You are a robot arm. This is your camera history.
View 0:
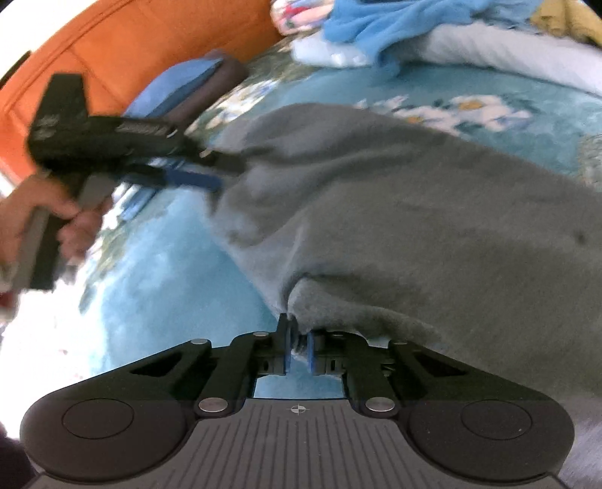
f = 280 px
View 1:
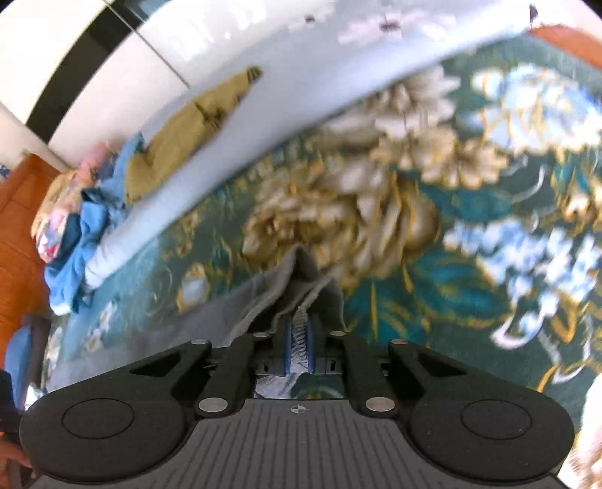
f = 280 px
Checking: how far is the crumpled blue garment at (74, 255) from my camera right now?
56.9 cm

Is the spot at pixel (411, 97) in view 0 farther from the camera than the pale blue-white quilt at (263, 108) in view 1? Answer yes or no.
no

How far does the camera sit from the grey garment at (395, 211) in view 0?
17.7 cm

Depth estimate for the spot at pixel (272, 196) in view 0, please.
25.0 cm

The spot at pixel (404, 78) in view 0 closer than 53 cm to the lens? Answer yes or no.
yes

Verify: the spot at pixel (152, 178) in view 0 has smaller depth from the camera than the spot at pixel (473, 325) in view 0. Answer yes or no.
no

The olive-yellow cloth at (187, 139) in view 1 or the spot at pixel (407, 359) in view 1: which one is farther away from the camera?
the olive-yellow cloth at (187, 139) in view 1

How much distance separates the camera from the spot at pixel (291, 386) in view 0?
17.0 cm

